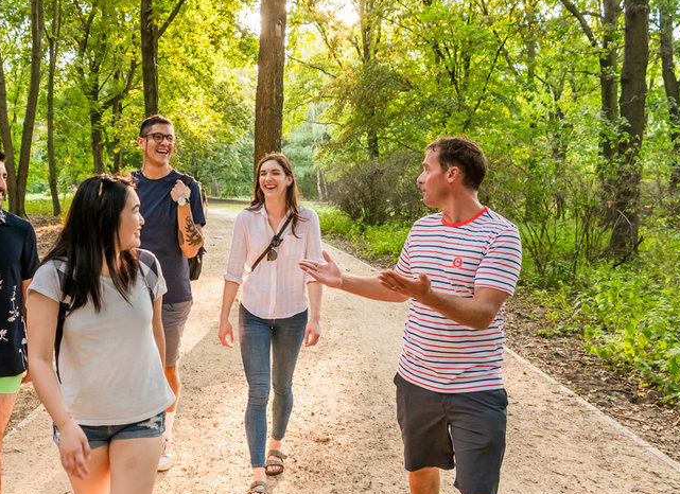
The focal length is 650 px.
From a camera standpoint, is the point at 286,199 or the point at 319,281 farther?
the point at 286,199

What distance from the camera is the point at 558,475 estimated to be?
16.3 ft

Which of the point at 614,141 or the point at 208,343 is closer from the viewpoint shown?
the point at 208,343

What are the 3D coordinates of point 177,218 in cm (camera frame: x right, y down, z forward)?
(-119, -20, 461)

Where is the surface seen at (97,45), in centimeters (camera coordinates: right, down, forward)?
(-922, -760, 2370)

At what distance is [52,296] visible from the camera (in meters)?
2.64

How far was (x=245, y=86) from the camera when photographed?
39.3m

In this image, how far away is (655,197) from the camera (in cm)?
1039

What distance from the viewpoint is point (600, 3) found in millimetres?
18594

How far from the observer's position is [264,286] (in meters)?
4.30

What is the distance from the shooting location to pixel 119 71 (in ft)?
81.7

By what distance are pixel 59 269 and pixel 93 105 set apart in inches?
878

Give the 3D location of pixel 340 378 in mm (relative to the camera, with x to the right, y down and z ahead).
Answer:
(-36, 1399, 6907)

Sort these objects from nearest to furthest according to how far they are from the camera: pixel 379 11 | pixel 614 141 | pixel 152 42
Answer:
pixel 614 141 → pixel 152 42 → pixel 379 11

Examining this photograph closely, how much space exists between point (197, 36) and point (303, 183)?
3077 cm

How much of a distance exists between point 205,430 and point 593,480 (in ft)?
9.93

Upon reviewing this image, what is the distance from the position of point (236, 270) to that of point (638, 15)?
10.4m

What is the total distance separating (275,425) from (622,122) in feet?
28.5

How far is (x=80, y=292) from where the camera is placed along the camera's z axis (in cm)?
269

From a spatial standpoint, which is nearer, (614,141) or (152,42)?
(614,141)

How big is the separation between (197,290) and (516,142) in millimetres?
6771

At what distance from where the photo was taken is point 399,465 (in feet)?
16.4

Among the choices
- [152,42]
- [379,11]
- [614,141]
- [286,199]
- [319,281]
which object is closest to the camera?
[319,281]
